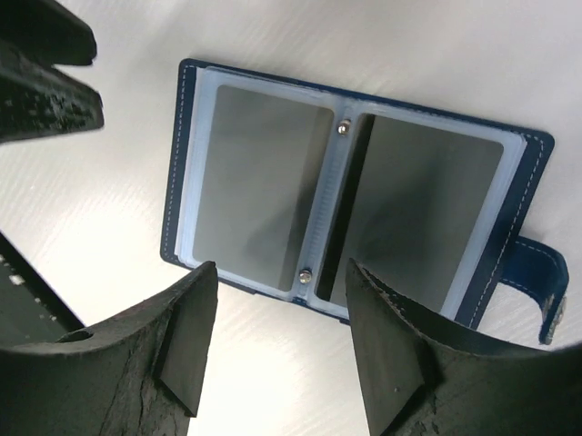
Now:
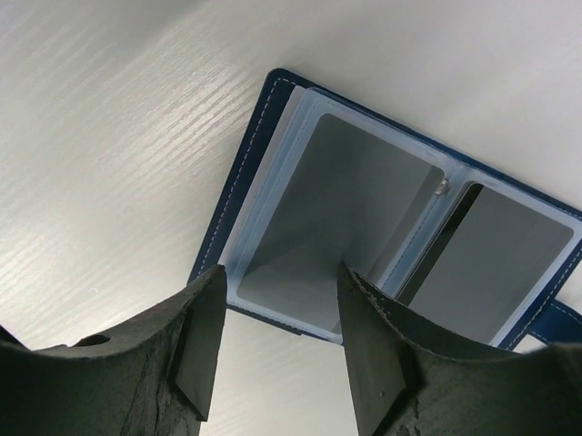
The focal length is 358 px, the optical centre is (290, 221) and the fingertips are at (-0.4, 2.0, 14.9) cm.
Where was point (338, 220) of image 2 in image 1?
[253, 176]
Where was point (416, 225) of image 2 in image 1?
[323, 168]
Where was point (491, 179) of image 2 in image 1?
[383, 107]
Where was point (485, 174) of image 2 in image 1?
[375, 104]
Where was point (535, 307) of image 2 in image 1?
[495, 246]
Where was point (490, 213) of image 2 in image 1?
[393, 141]
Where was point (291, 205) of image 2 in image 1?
[214, 170]
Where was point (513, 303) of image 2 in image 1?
[461, 241]
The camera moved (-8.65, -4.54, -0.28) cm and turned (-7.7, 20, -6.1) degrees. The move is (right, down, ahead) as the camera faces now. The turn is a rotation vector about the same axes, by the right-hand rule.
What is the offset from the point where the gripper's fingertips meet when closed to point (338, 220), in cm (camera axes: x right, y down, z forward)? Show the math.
In image 1: (253, 176)
Lens distortion: small
With the camera's turn undone = (253, 176) rotated by (7.7, -20, 6.1) degrees = (122, 107)
Disparity in x = 122 − 338 = -216 px
Pixels from centre = 122 − 290 = -168 px
Depth = (focal length × move right − pixels from centre × move ahead) / disparity = (358 × (-8.65) − (-168) × (-0.28)) / (-216) = (-3096.7 − 47.04) / (-216) = -3143.74 / (-216) = 14.6 cm
Right of the camera = (x − centre x) × depth / focal length = (338 − 290) × 14.6 / 358 = 2.0 cm
Down from the camera = (y − centre y) × depth / focal length = (220 − 221) × 14.6 / 358 = 0.0 cm
From the fingertips = (right, down, depth) − fingertips = (2.0, 0.0, 14.6) − (-0.4, 2.0, 14.9) = (2.4, -2.0, -0.3) cm
If I closed now, would that point be between the fingertips? maybe
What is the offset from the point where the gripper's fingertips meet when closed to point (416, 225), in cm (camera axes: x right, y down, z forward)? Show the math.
In image 1: (323, 168)
Lens distortion: small
With the camera's turn undone = (323, 168) rotated by (7.7, -20, 6.1) degrees = (204, 112)
Disparity in x = 204 − 416 = -212 px
Pixels from centre = 204 − 290 = -86 px
Depth = (focal length × move right − pixels from centre × move ahead) / disparity = (358 × (-8.65) − (-86) × (-0.28)) / (-212) = (-3096.7 − 24.08) / (-212) = -3120.78 / (-212) = 14.7 cm
Right of the camera = (x − centre x) × depth / focal length = (416 − 290) × 14.7 / 358 = 5.2 cm
Down from the camera = (y − centre y) × depth / focal length = (225 − 221) × 14.7 / 358 = 0.2 cm
From the fingertips = (right, down, depth) − fingertips = (5.2, 0.2, 14.7) − (-0.4, 2.0, 14.9) = (5.6, -1.8, -0.2) cm
If I closed now, would that point be between the fingertips? no
